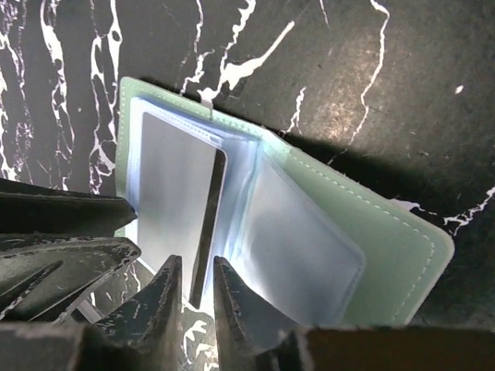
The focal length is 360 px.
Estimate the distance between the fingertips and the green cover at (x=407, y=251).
7.6 cm.

